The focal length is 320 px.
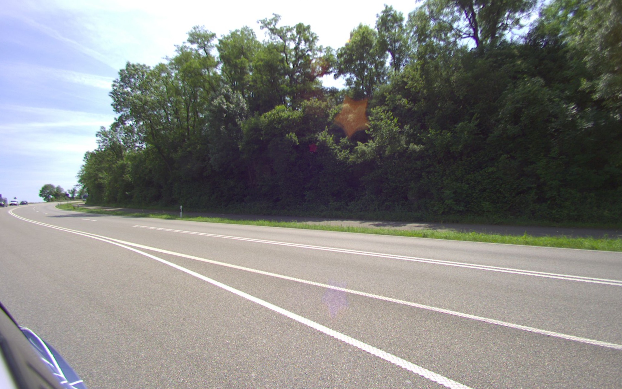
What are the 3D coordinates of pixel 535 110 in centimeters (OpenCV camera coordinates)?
(1080, -381, 1524)

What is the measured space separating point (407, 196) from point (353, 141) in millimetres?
7506

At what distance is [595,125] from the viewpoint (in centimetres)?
1438

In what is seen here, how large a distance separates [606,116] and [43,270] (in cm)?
2117

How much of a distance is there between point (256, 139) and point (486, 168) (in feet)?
56.1

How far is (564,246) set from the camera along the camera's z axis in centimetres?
899

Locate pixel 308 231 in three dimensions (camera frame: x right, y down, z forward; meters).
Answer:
(0.13, 1.64, 14.38)

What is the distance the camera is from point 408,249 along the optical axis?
8963 mm

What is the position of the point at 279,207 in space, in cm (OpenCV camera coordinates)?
(-236, 124, 2814)

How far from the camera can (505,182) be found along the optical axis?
16.8m

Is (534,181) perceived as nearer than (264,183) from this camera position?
Yes

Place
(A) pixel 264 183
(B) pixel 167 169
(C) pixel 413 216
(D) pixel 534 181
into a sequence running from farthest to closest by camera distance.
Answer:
(B) pixel 167 169
(A) pixel 264 183
(C) pixel 413 216
(D) pixel 534 181

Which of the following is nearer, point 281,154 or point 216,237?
point 216,237

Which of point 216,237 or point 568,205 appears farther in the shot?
point 568,205

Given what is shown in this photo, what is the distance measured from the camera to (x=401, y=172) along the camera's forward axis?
72.0ft

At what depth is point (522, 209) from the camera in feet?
53.4

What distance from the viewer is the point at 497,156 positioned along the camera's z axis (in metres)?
17.6

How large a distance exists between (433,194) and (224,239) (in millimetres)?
13455

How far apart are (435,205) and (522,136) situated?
18.0ft

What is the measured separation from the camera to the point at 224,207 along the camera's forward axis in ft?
111

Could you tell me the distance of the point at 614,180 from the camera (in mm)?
16448

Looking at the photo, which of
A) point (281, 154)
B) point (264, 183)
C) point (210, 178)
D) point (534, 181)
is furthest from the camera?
point (210, 178)

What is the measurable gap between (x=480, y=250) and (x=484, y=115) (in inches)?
503
